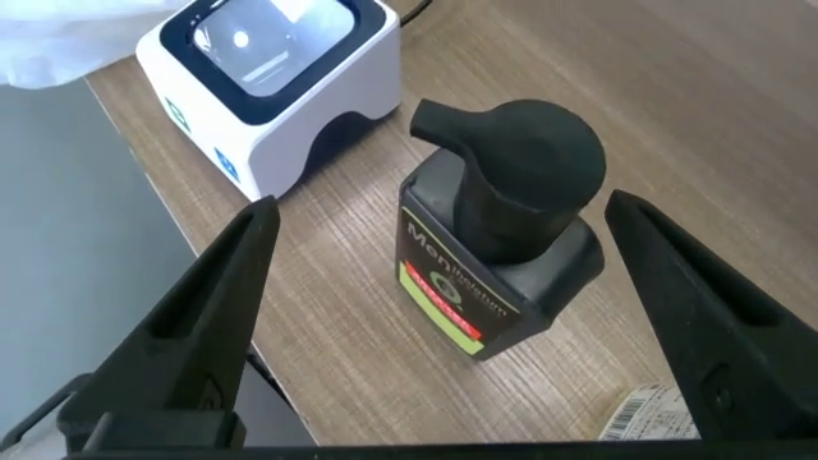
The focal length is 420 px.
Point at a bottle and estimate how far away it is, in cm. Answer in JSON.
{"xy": [499, 251], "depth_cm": 11.4}
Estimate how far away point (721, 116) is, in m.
0.288
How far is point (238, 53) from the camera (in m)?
0.203
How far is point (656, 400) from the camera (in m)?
0.168
